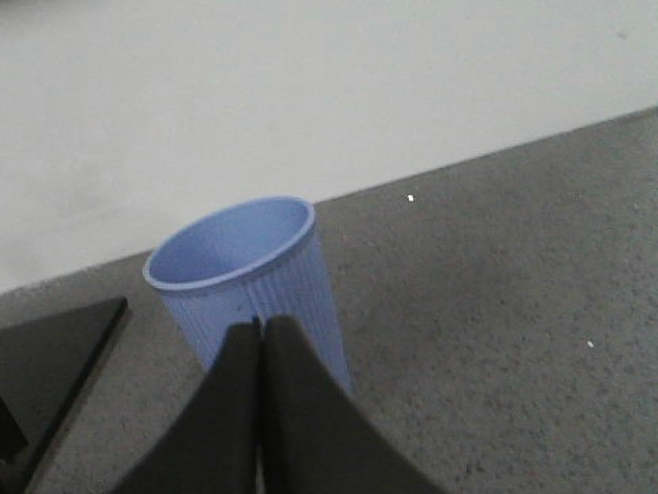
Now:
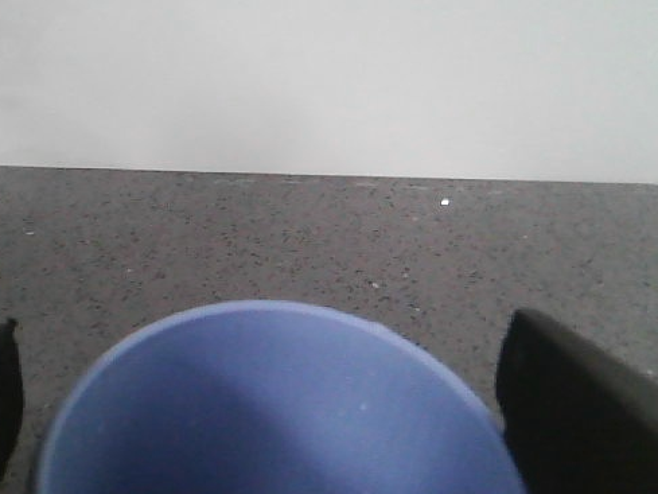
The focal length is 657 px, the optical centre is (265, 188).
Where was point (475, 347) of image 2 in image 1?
[434, 256]
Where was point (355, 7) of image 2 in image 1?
[313, 79]
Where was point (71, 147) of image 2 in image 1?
[160, 231]
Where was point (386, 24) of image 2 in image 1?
[337, 83]
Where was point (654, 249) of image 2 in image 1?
[560, 169]
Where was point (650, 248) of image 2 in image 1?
[558, 169]
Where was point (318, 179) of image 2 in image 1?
[329, 200]
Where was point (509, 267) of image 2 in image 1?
[459, 209]
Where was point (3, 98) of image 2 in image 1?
[108, 211]
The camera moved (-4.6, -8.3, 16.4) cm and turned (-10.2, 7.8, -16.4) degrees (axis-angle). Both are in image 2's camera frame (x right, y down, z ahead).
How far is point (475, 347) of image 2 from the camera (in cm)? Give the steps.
Same point in image 1: (434, 256)
Lens distortion: small
With the camera's turn undone = (434, 256) rotated by (10.2, -7.8, 16.4) degrees = (333, 171)
Shift in y = 171 − 347 = -176 px
Pixels from centre = 171 − 188 = -17 px
Depth = (focal length × move down − pixels from centre × move ahead) / shift = (657 × (-8.3) − (-17) × 16.4) / (-176) = (-5453.1 − (-278.8)) / (-176) = -5174.3 / (-176) = 29.4 cm
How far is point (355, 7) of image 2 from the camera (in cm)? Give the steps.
Same point in image 1: (313, 79)
Lens distortion: small
With the camera's turn undone = (313, 79) rotated by (10.2, -7.8, 16.4) degrees = (272, -38)
Shift in x = 272 − 355 = -83 px
Pixels from centre = 272 − 265 = 7 px
Depth = (focal length × move right − pixels from centre × move ahead) / shift = (657 × (-4.6) − 7 × 16.4) / (-83) = (-3022.2 − 114.8) / (-83) = -3137 / (-83) = 37.8 cm
